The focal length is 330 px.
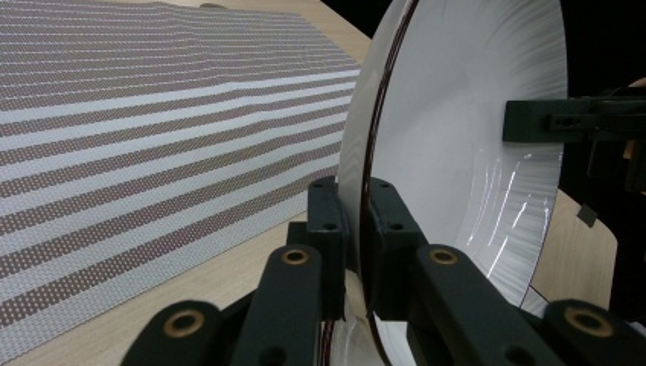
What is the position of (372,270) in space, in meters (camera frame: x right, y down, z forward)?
(0.012, 0.022, 0.083)

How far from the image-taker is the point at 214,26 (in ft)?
1.248

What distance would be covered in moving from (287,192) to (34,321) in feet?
0.506

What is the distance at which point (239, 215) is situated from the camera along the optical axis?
0.219 metres

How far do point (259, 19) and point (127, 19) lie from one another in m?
0.173

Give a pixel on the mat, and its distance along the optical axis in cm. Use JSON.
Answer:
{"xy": [153, 138], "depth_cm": 23.5}

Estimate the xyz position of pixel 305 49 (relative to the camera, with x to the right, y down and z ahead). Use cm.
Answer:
(-2.3, -17.5, 43.2)

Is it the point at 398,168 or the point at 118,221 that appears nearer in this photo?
the point at 398,168

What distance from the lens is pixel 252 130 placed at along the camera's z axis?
28.2 centimetres

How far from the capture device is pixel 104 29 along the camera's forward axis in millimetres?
299

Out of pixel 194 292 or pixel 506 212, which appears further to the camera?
pixel 506 212

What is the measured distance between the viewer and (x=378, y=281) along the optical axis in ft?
0.257

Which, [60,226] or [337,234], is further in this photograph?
[60,226]

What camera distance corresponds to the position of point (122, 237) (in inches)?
7.10

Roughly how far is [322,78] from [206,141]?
0.629 feet

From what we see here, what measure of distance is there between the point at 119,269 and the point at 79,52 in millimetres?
202

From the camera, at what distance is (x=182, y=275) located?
0.588 ft

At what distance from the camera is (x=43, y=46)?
255mm
